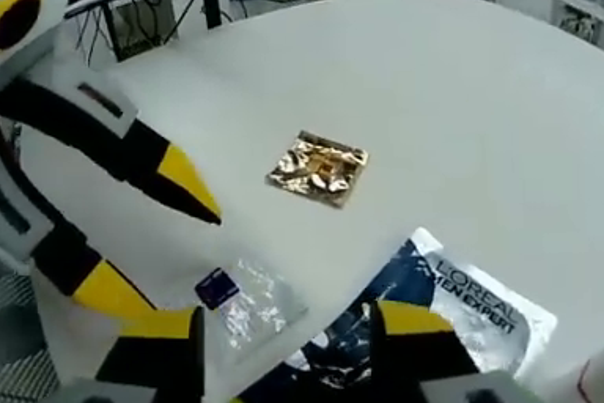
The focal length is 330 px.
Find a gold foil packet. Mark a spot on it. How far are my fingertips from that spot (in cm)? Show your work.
Where the fingertips would meet: at (314, 295), depth ≈ 12.8 cm
Gold foil packet: at (318, 169), depth ≈ 26.1 cm
Ahead = object depth − fingertip depth = 26.1 − 12.8 = 13.3 cm
Right of the fingertips ≈ 1.3 cm
Down from the fingertips ≈ -4.8 cm
Distance = √(ahead² + right² + down²) = √(13.3² + 1.3² + (-4.8)²) = 14.2 cm
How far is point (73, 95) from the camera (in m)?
0.131
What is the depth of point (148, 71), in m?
0.440
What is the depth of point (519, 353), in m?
0.127
